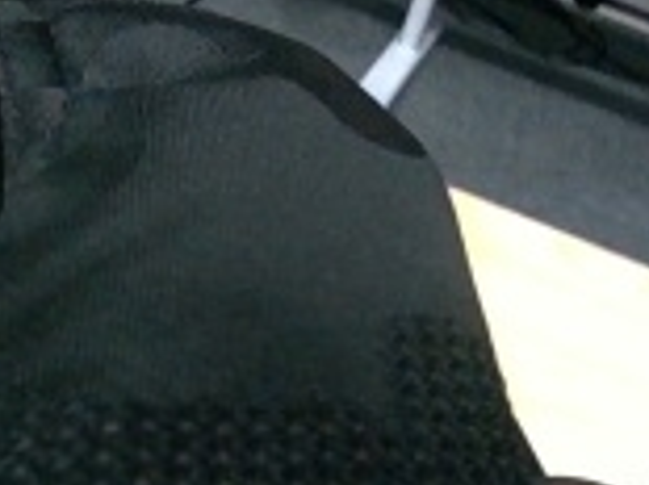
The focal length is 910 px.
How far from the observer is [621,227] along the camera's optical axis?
161.7cm

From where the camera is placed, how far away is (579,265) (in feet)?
1.644

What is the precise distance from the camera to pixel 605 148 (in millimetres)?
1790

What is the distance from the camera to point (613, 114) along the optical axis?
1892 mm

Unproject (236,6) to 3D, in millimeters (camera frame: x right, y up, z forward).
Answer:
(-181, 471, 1868)

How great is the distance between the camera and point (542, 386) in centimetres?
42.8

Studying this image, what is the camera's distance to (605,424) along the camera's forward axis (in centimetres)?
42.0

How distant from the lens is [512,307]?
464 mm

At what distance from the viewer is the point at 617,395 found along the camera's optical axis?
436 millimetres

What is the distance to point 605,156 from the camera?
177.4cm

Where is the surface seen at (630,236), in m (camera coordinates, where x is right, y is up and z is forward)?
(0.522, 0.007, 1.610)
